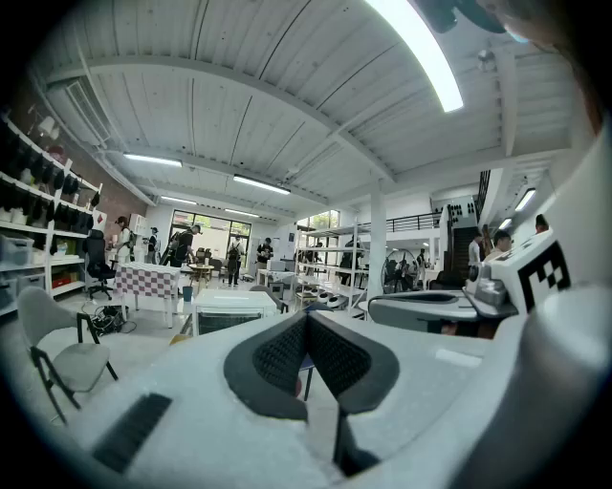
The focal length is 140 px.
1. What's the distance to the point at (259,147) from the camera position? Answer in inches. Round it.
It's 83 in away.
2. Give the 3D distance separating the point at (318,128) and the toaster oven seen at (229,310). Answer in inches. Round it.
77 in
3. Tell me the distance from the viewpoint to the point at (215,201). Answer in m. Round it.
It's 4.24 m away.
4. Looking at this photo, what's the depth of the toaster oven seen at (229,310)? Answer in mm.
Around 612 mm.
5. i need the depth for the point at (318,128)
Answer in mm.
Around 1477 mm.
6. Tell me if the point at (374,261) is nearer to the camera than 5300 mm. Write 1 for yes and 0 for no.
1
